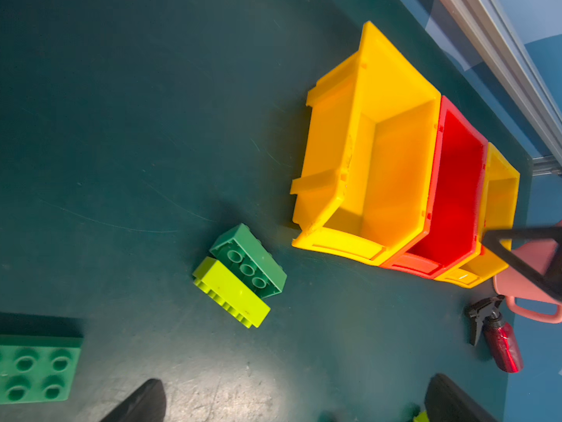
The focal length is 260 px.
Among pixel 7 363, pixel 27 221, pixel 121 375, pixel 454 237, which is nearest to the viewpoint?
pixel 7 363

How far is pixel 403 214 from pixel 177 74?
24.5 cm

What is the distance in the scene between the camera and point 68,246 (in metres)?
0.183

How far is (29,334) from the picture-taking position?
0.172 m

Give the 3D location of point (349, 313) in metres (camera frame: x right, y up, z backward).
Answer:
(0.086, -0.121, -0.313)

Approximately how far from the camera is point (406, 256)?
29.4 centimetres

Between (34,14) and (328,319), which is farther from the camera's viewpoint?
(328,319)

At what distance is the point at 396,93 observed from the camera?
0.284m

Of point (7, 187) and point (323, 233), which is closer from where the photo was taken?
point (7, 187)

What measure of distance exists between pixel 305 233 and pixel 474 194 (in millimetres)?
241

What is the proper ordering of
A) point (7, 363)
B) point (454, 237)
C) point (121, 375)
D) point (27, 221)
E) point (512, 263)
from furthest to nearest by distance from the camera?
point (454, 237), point (512, 263), point (121, 375), point (27, 221), point (7, 363)

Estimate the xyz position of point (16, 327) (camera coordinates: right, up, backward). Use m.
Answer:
(-0.167, -0.070, -0.169)

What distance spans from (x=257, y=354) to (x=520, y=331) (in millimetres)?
726

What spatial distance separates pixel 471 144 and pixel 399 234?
16.7 centimetres

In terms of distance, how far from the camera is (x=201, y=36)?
23.3cm

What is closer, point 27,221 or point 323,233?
point 27,221

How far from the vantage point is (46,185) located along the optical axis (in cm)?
17.9

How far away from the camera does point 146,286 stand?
8.07 inches

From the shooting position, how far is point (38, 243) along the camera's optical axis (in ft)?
0.577

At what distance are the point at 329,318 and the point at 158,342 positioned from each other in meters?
0.181

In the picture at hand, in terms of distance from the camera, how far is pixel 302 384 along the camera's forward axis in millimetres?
276

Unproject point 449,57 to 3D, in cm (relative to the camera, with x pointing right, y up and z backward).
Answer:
(28.0, 23.5, -43.3)

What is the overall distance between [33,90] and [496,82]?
2.035 ft
